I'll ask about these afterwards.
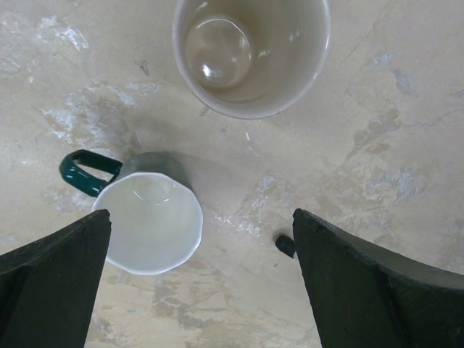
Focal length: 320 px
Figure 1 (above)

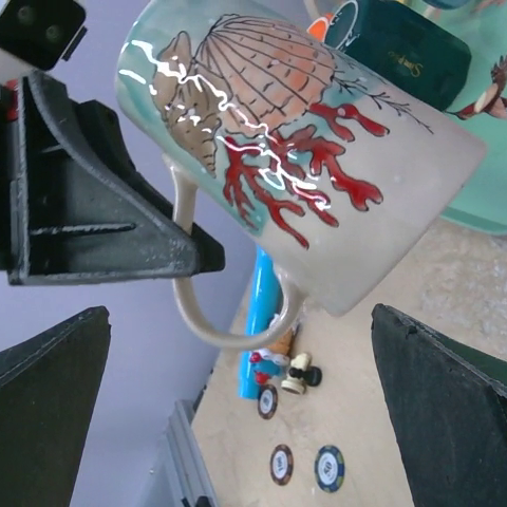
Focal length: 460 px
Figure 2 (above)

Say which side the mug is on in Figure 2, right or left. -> right
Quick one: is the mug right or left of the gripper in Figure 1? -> left
